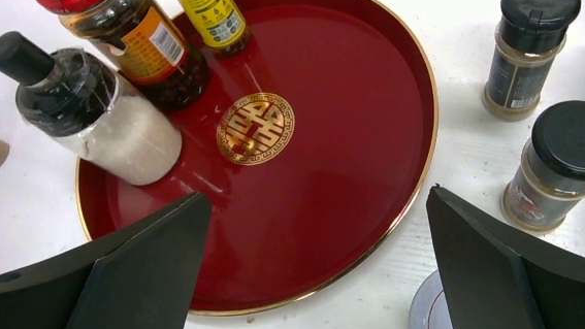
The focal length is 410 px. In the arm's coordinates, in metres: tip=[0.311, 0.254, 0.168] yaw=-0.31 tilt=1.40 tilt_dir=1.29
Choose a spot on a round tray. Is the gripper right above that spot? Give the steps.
Round tray: pixel (310, 132)
Spot straight below the gripper: (372, 280)
Error right in the image ≈ -0.042 m
Error up in the image ≈ 0.118 m
Image right, in the arm's axes = (cos(yaw), sin(yaw)) = (cos(-0.31), sin(-0.31)) = (0.952, -0.305)
Image up, in the arm's axes = (-sin(yaw), cos(yaw)) = (0.305, 0.952)
Move = error right × image right + error up × image up = -0.042 × (0.952, -0.305) + 0.118 × (0.305, 0.952) = (-0.004, 0.125) m
Goal = tip + move = (0.311, 0.254) + (-0.004, 0.125) = (0.307, 0.379) m
Distance to move = √((-0.004)² + 0.125²) = 0.125 m
Lined up (within 0.02 m)? 0.125 ≥ 0.02, so no
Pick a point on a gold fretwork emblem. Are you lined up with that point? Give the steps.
Gold fretwork emblem: pixel (257, 127)
Spot straight below the gripper: (372, 280)
Error right in the image ≈ -0.088 m
Error up in the image ≈ 0.129 m
Image right, in the arm's axes = (cos(yaw), sin(yaw)) = (cos(-0.31), sin(-0.31)) = (0.952, -0.305)
Image up, in the arm's axes = (-sin(yaw), cos(yaw)) = (0.305, 0.952)
Move = error right × image right + error up × image up = -0.088 × (0.952, -0.305) + 0.129 × (0.305, 0.952) = (-0.044, 0.150) m
Goal = tip + move = (0.311, 0.254) + (-0.044, 0.150) = (0.267, 0.404) m
Distance to move = √((-0.044)² + 0.150²) = 0.156 m
Lined up (within 0.02 m)? 0.156 ≥ 0.02, so no
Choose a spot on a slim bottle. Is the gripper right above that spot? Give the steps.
Slim bottle: pixel (213, 13)
Spot straight below the gripper: (372, 280)
Error right in the image ≈ -0.112 m
Error up in the image ≈ 0.213 m
Image right, in the arm's axes = (cos(yaw), sin(yaw)) = (cos(-0.31), sin(-0.31)) = (0.952, -0.305)
Image up, in the arm's axes = (-sin(yaw), cos(yaw)) = (0.305, 0.952)
Move = error right × image right + error up × image up = -0.112 × (0.952, -0.305) + 0.213 × (0.305, 0.952) = (-0.042, 0.237) m
Goal = tip + move = (0.311, 0.254) + (-0.042, 0.237) = (0.269, 0.491) m
Distance to move = √((-0.042)² + 0.237²) = 0.241 m
Lined up (within 0.02 m)? 0.241 ≥ 0.02, so no
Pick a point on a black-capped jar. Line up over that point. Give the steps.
Black-capped jar: pixel (541, 3)
Spot straight below the gripper: (372, 280)
Error right in the image ≈ 0.116 m
Error up in the image ≈ 0.119 m
Image right, in the arm's axes = (cos(yaw), sin(yaw)) = (cos(-0.31), sin(-0.31)) = (0.952, -0.305)
Image up, in the arm's axes = (-sin(yaw), cos(yaw)) = (0.305, 0.952)
Move = error right × image right + error up × image up = 0.116 × (0.952, -0.305) + 0.119 × (0.305, 0.952) = (0.147, 0.078) m
Goal = tip + move = (0.311, 0.254) + (0.147, 0.078) = (0.458, 0.332) m
Distance to move = √(0.147² + 0.078²) = 0.166 m
Lined up to begin with (within 0.02 m)? 0.166 ≥ 0.02, so no
